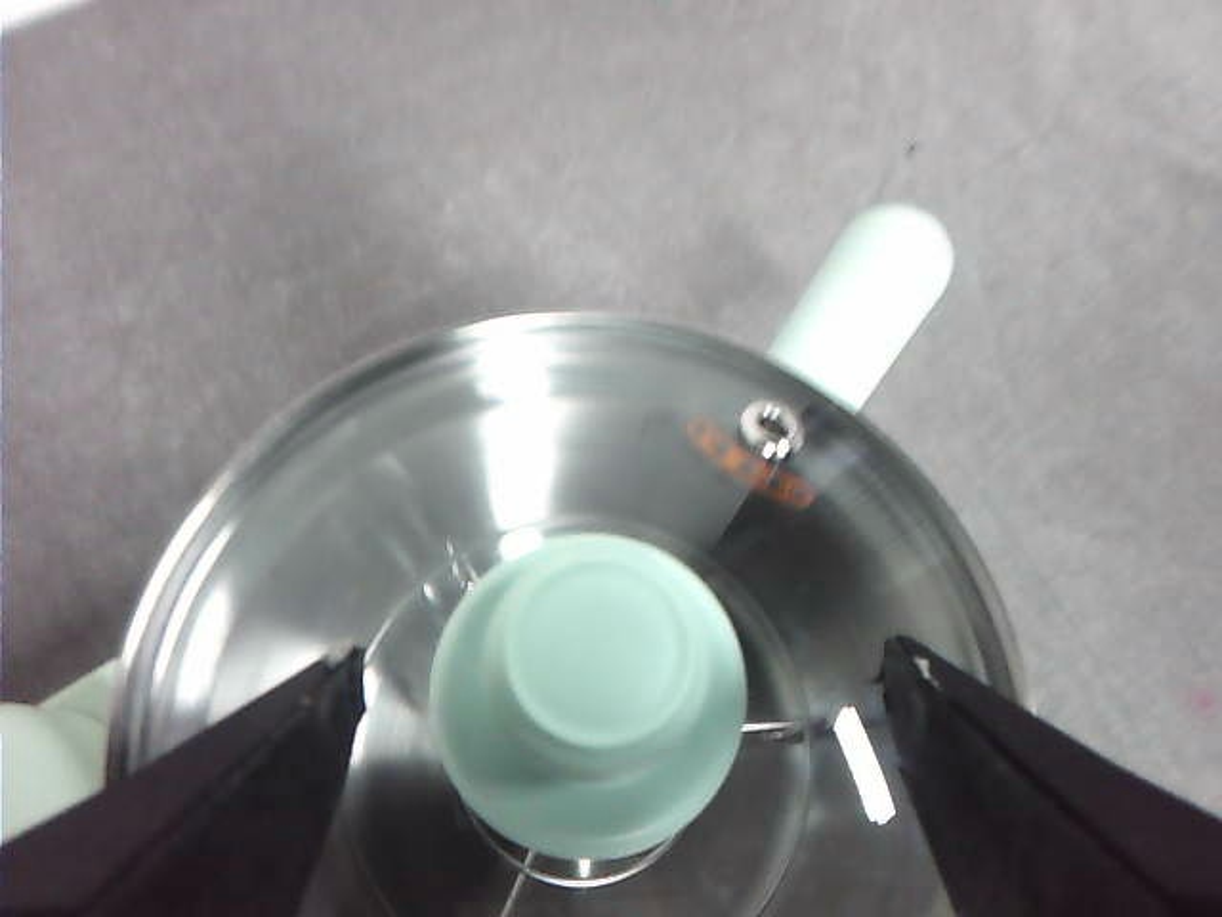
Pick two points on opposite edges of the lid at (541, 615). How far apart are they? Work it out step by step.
Real span ≈ 15.6 cm
Edge pixels: (136, 615), (997, 615)
Apparent span = 997 − 136 = 861 px
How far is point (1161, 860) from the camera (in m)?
0.07
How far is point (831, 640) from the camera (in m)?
0.18
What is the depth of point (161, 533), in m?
0.30
